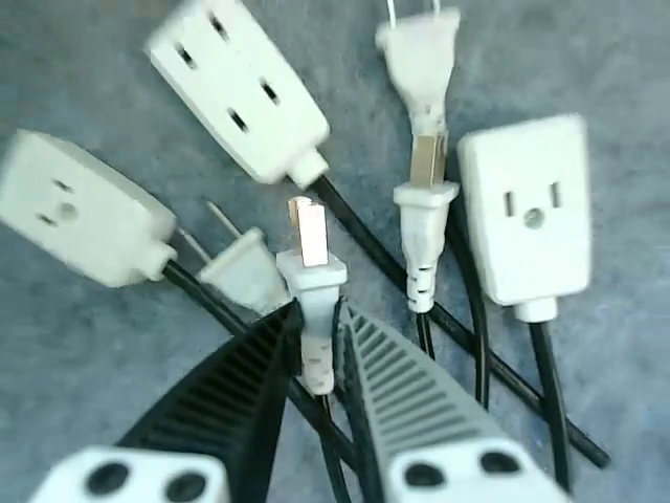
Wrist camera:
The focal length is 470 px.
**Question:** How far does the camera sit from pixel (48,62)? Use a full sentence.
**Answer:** The range from the camera to pixel (48,62) is 6.2 inches.

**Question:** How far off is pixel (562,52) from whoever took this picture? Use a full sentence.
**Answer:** The image puts pixel (562,52) at a depth of 5.5 inches.

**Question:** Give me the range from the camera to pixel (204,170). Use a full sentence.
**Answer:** The distance between the lens and pixel (204,170) is 6.2 inches.

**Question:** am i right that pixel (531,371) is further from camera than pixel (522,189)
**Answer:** yes

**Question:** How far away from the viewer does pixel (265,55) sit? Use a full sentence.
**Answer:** The estimated depth of pixel (265,55) from the camera is 5.1 inches.

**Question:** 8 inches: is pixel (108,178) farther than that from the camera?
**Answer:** no

